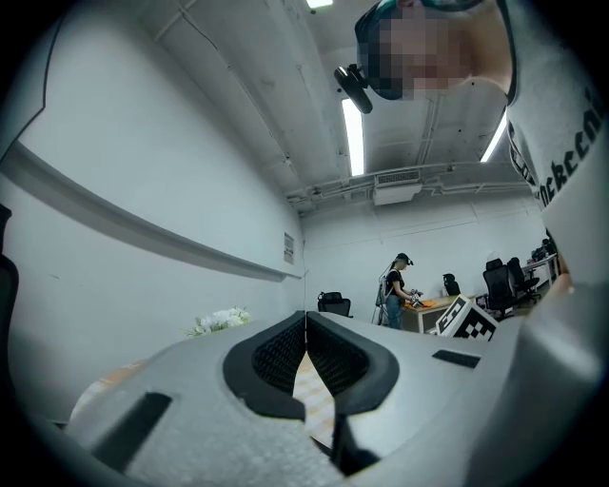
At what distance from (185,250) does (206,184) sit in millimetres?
651

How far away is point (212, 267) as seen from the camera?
128.6cm

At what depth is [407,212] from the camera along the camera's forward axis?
2.768m

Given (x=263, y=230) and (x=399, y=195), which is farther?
(x=399, y=195)

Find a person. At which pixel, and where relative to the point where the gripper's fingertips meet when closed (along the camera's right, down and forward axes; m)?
(393, 289), offset (1.409, 0.717, 1.888)

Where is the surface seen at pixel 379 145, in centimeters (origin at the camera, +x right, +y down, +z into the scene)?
(134.0, -172.2, 210.8)

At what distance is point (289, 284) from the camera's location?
259.9 centimetres

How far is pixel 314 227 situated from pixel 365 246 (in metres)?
1.250

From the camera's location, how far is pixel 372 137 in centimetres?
199.3

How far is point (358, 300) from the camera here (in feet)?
8.588

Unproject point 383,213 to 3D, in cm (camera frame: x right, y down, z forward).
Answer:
(176.8, -62.3, 295.0)

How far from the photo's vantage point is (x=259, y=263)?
5.820 ft

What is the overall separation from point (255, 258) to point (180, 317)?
1027 millimetres

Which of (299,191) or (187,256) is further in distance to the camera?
(299,191)

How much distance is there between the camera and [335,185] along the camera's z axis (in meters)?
2.916

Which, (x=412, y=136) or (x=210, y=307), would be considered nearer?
(x=210, y=307)

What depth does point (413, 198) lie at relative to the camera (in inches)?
110.34

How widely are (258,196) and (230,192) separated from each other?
55.4cm
